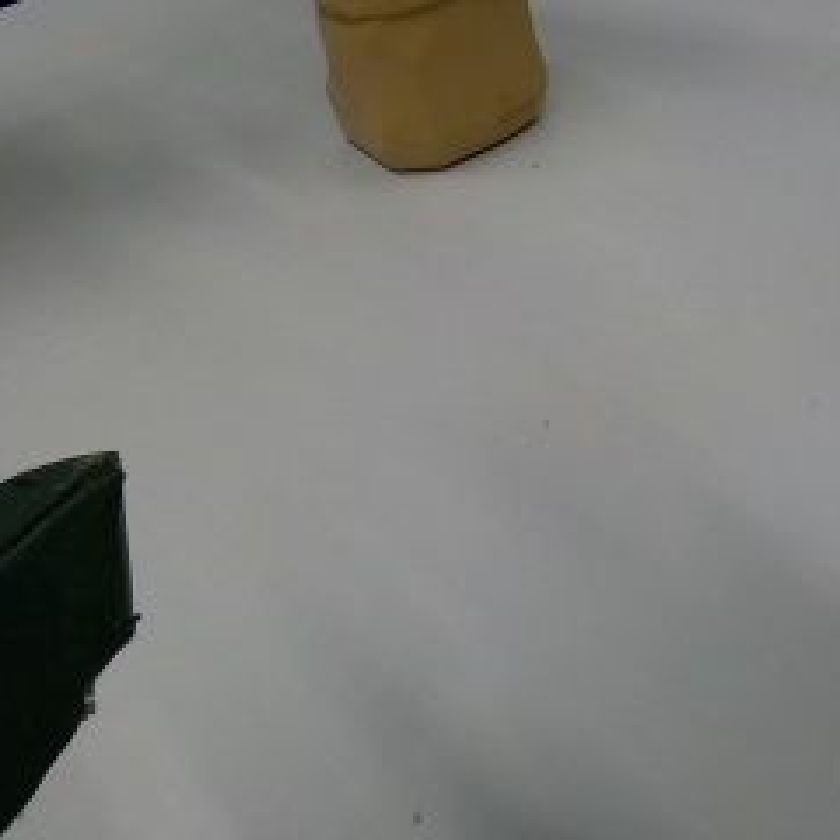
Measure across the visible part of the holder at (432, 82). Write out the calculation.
Actual size ≈ 8.2 cm
Opposite edges: (327, 85), (544, 85)
Size in the image = 544 - 327 = 217 px
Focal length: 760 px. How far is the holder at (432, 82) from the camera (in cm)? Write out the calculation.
Depth = focal length · actual size / size in the image = 760 · 8.2 / 217 = 28.7 cm
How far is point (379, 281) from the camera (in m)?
0.248
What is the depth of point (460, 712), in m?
0.148
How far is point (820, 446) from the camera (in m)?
0.175
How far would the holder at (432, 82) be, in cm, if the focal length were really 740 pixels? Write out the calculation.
Depth = focal length · actual size / size in the image = 740 · 8.2 / 217 = 28.0 cm
